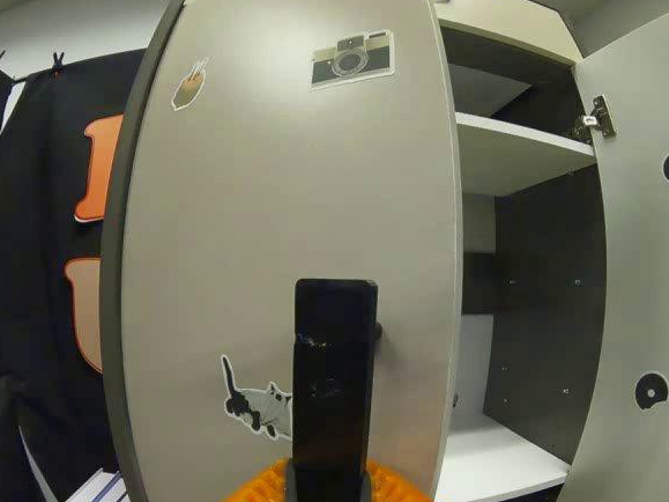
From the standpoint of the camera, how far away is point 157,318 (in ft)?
0.685

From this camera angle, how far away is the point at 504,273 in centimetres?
53.5

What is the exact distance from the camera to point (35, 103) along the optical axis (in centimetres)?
71.2

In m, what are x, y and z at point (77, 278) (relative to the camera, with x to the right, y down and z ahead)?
(-0.560, 0.054, 0.667)

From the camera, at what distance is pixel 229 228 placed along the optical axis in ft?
0.644

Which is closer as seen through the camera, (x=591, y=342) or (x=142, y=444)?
(x=142, y=444)

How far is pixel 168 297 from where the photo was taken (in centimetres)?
20.7

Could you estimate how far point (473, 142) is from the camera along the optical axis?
0.327 meters

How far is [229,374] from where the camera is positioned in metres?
0.186

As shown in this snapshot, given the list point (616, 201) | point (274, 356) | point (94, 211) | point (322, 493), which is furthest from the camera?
point (94, 211)

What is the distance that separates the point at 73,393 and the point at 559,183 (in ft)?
3.400

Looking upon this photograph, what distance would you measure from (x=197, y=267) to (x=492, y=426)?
1.652ft

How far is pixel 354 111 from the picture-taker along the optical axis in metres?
0.177

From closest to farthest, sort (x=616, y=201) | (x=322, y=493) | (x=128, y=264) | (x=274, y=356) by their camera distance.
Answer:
(x=322, y=493)
(x=274, y=356)
(x=128, y=264)
(x=616, y=201)

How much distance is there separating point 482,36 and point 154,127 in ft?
1.117

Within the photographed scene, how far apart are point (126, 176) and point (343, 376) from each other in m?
0.223

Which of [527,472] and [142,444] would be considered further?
[527,472]

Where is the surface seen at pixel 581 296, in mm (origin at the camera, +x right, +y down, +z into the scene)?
(277, 50, 344)

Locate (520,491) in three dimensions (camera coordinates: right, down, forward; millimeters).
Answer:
(195, 269, 265)

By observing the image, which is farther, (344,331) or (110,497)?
(110,497)

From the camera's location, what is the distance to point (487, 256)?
1.864 ft

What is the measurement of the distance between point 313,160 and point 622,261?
12.09 inches

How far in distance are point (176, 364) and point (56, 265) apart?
714 millimetres
